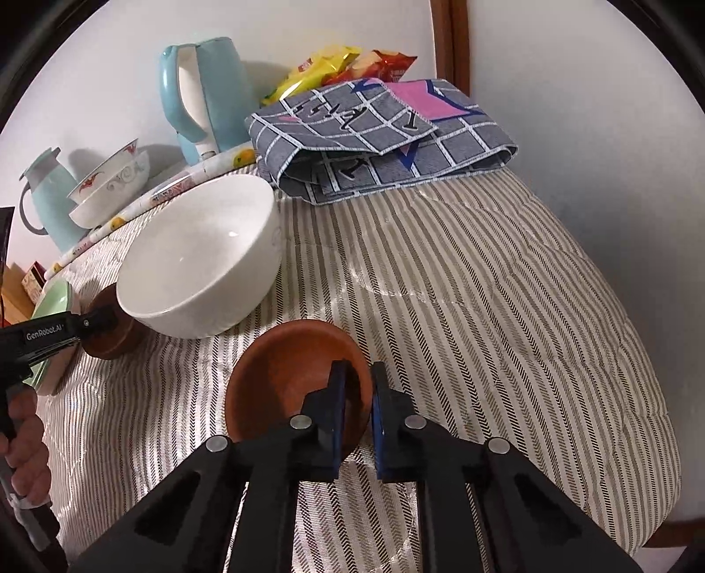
Prompt: Guess how far the surface at (272, 498) is from the lens. (in m) Round it. Leave out the unit.
Response: 0.05

Prompt: Guess how far the surface at (445, 132) is from the lens. (in m) Round it. Leave out the unit.
Response: 0.24

Prompt: Guess how far the surface at (359, 507) is from the lens. (in m) Round it. Leave out the unit.
Response: 0.10

Prompt: Guess how far the surface at (489, 373) is from the lens. (in m) Round it. Leave out the unit.
Response: 0.13

Prompt: Guess how far the surface at (546, 249) is from the lens. (in m) Round it. Leave out the unit.
Response: 0.17

Prompt: Guess how far the surface at (540, 166) is from the lens. (in m) Round it. Leave out the unit.
Response: 0.30

Prompt: What's the depth to the surface at (462, 87) (m)? Round it. Leave out the unit.
Response: 0.38

